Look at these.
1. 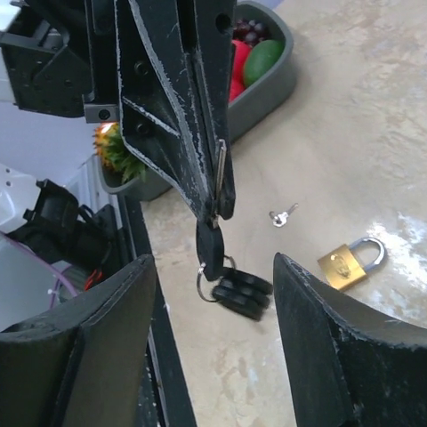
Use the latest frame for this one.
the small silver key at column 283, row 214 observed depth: 395mm
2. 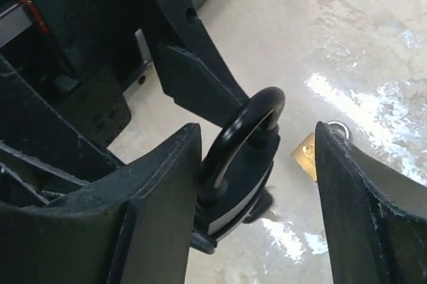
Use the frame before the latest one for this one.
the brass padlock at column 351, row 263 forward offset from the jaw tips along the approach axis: 88mm
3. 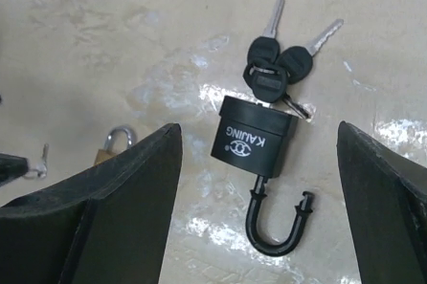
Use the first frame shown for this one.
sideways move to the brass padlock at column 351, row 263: 123mm to the right
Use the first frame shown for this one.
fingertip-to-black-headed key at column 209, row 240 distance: 12mm
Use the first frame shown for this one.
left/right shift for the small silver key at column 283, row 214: 77mm to the right
